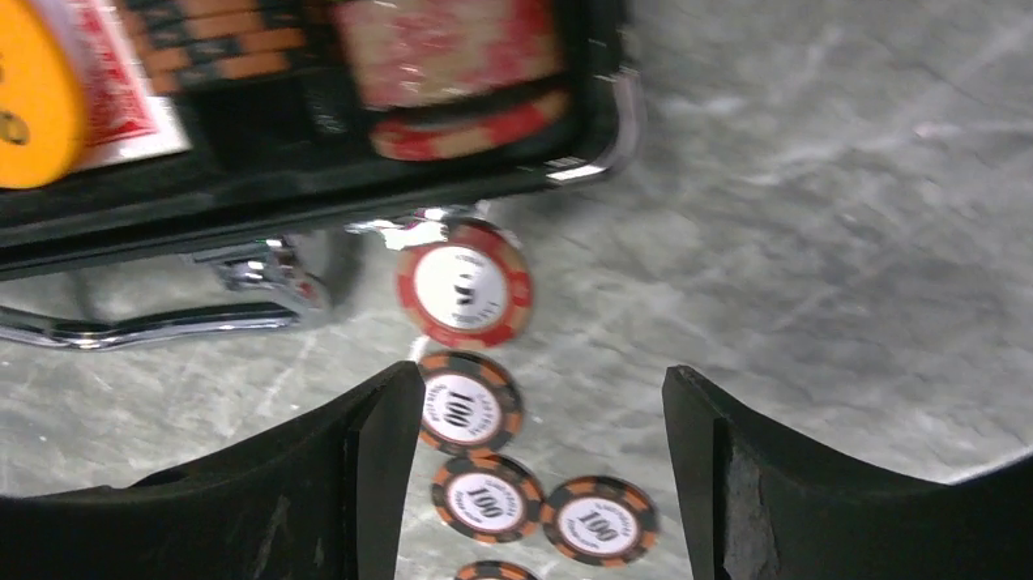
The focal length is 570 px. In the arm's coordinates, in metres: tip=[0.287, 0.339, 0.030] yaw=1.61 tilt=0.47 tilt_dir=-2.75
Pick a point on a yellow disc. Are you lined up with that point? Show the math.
Yellow disc: pixel (43, 107)
Going straight down, the gripper lands at: (557, 340)
Gap right in the image ≈ -0.105 m
Gap up in the image ≈ 0.067 m
Image right, in the arm's axes = (cos(yaw), sin(yaw)) = (cos(1.61), sin(1.61)) = (-0.039, 0.999)
Image up, in the arm's axes = (-sin(yaw), cos(yaw)) = (-0.999, -0.039)
Move = gap right × image right + gap up × image up = -0.105 × (-0.039, 0.999) + 0.067 × (-0.999, -0.039) = (-0.063, -0.108) m
Target = tip + move = (0.287, 0.339) + (-0.063, -0.108) = (0.224, 0.231) m
Distance to move = √((-0.063)² + (-0.108)²) = 0.125 m
Lined up (within 0.02 m)? 0.125 ≥ 0.02, so no
